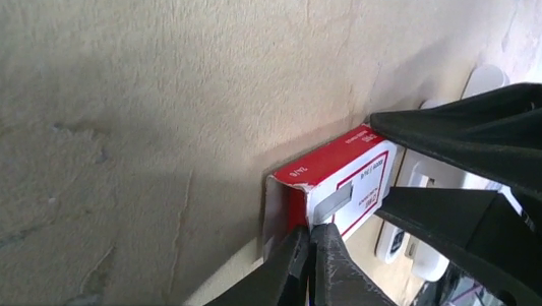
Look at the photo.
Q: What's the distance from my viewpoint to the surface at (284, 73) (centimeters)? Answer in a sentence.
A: The z-distance from the camera to the surface at (284, 73) is 13 centimeters.
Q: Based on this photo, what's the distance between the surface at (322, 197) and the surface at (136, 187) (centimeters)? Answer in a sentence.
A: As the crow flies, the surface at (322, 197) to the surface at (136, 187) is 6 centimeters.
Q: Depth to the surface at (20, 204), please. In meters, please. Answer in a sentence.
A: The surface at (20, 204) sits 0.09 meters from the camera.
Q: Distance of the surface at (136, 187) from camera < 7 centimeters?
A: no
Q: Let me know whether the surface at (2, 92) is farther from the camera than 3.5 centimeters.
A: yes
